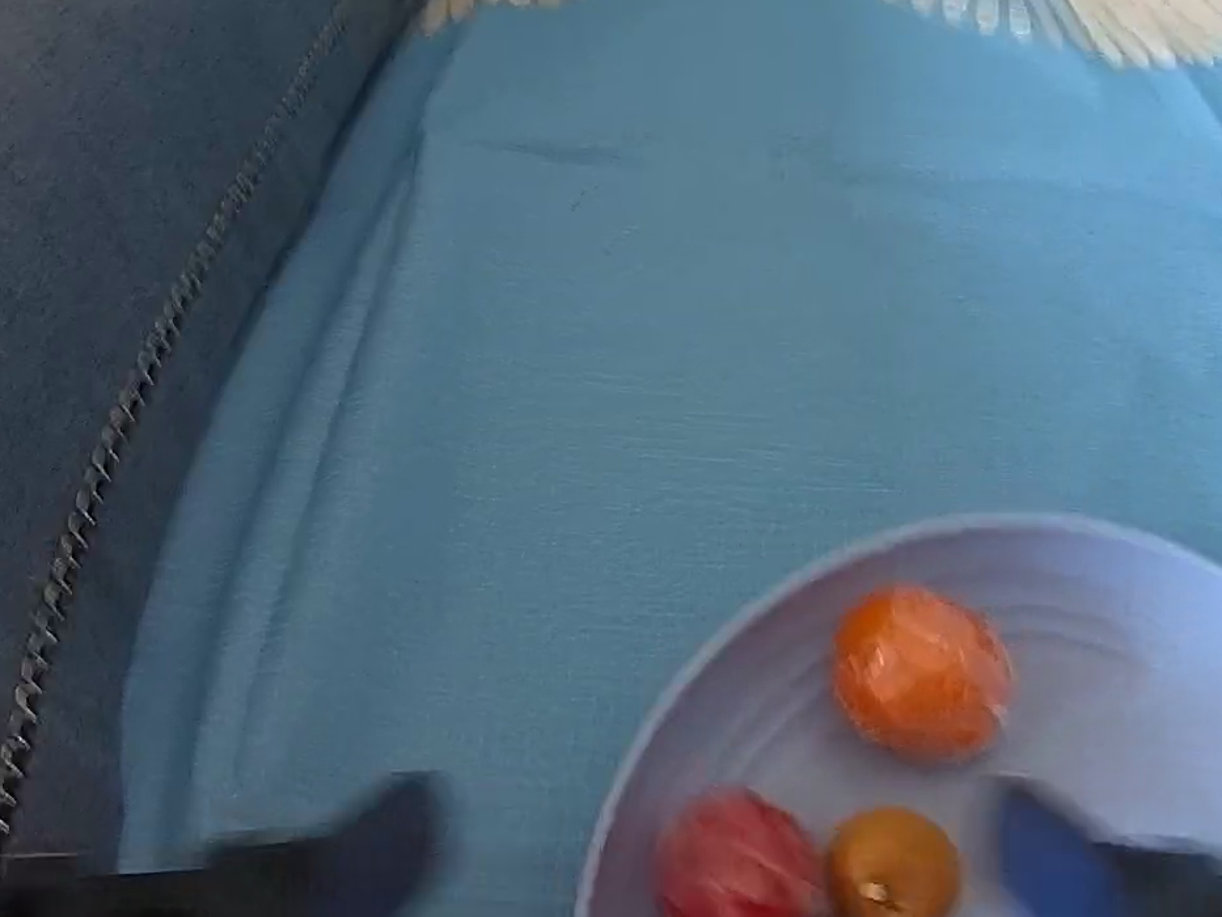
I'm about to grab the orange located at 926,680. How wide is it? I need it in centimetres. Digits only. 4
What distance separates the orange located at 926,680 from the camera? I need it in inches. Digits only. 8
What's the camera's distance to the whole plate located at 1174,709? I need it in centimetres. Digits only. 21
